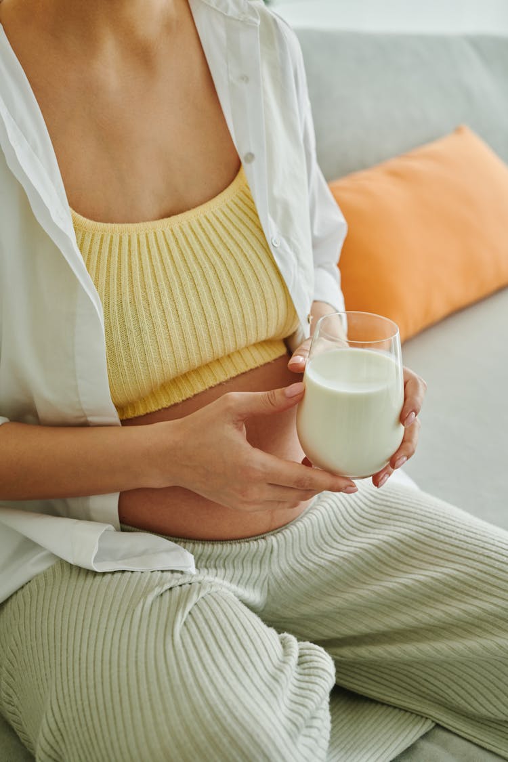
The estimated length of the glass of milk at (353, 394) is 12 cm.
The depth at the yellow ribbed crop top is 100 cm.
The glass of milk at (353, 394) is approximately 7 cm in width.
